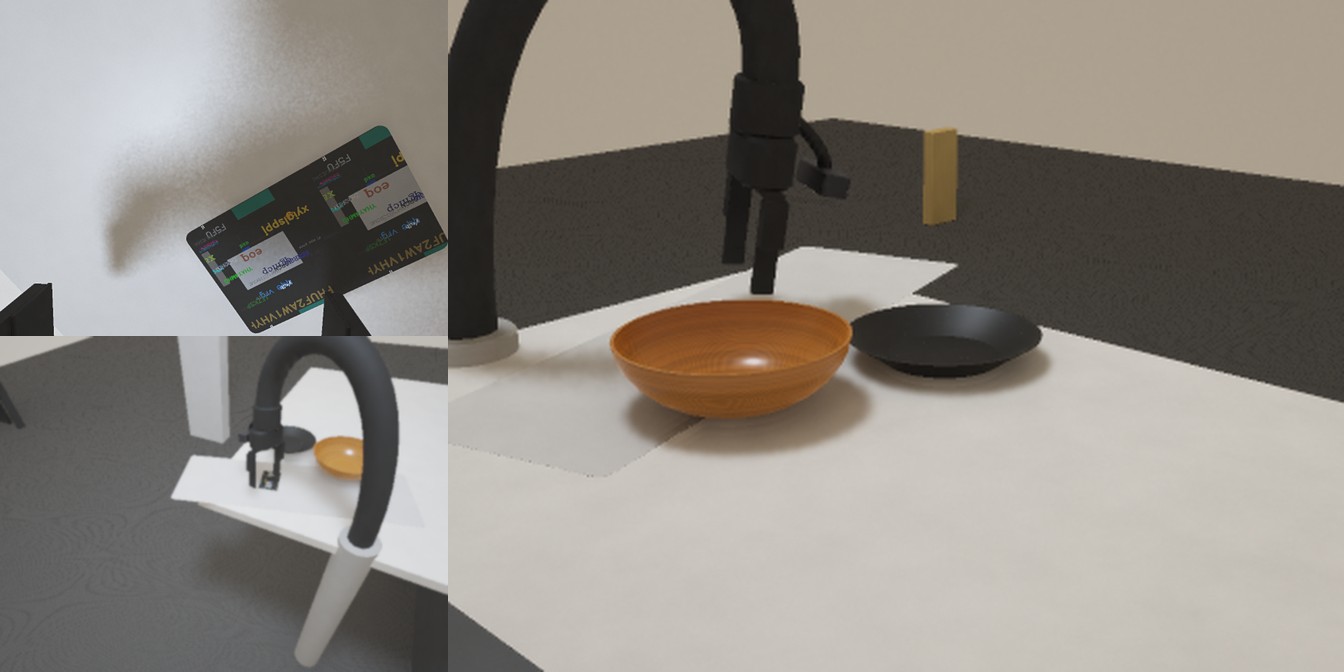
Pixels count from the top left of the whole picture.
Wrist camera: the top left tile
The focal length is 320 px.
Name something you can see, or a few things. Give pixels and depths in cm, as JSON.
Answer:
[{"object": "card", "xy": [319, 233], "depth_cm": 12.2}]

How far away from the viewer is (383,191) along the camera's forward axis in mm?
116

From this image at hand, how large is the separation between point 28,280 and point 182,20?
12.9cm

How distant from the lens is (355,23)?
104mm

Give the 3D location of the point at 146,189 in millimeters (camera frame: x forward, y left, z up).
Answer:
(126, 31, -9)

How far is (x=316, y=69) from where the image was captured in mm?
109

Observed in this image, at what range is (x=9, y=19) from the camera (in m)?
0.114

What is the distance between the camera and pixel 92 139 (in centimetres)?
12.3

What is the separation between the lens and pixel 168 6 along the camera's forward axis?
0.355 ft

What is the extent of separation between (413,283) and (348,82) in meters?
0.083

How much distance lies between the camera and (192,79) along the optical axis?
0.113m

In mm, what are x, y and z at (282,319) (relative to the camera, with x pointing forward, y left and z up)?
(134, -24, -63)

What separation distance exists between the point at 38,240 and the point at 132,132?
65 mm

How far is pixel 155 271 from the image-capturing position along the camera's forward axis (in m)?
0.135

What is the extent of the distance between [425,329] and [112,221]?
13.5cm
